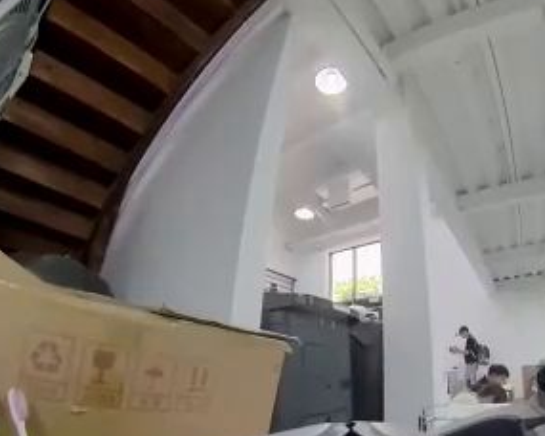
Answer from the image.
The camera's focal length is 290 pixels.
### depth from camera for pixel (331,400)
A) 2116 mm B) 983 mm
B)

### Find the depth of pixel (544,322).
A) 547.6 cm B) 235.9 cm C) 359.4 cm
C)

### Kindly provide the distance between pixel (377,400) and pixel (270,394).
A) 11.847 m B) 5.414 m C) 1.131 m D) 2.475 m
C)

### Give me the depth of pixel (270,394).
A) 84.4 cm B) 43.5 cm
B)

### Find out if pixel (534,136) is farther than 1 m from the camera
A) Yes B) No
A)

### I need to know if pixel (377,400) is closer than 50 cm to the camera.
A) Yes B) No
B)

